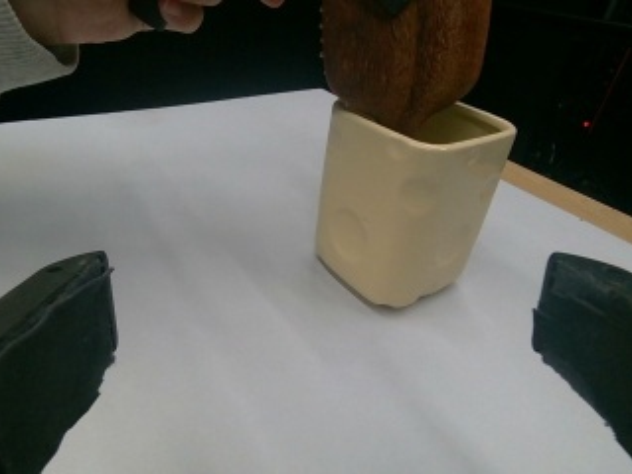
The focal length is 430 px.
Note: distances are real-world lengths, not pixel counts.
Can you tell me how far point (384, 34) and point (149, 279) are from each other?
19.3 centimetres

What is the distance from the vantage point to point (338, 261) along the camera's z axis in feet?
0.893

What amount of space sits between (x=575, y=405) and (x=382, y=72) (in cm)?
19.1

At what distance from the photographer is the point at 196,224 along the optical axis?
31.9cm

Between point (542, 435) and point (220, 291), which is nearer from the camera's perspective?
point (542, 435)

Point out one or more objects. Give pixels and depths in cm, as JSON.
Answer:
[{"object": "cup", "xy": [405, 222], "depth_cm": 22.3}, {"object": "brush", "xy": [405, 54], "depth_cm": 20.8}]

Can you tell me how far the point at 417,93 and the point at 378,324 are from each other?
5.08 inches

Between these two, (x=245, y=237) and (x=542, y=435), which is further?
(x=245, y=237)

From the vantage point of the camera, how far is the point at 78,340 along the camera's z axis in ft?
0.232

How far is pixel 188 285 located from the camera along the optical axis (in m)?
0.263

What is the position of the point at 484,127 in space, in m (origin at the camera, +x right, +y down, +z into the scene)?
(0.096, -0.063, 0.252)

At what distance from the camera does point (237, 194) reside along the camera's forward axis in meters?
0.363

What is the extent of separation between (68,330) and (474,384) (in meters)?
0.209

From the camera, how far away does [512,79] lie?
1486mm

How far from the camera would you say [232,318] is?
0.245 meters

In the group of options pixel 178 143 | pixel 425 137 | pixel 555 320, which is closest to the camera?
pixel 555 320

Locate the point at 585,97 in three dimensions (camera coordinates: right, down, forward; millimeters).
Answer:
(992, -514, 1652)

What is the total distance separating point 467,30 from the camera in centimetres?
20.9
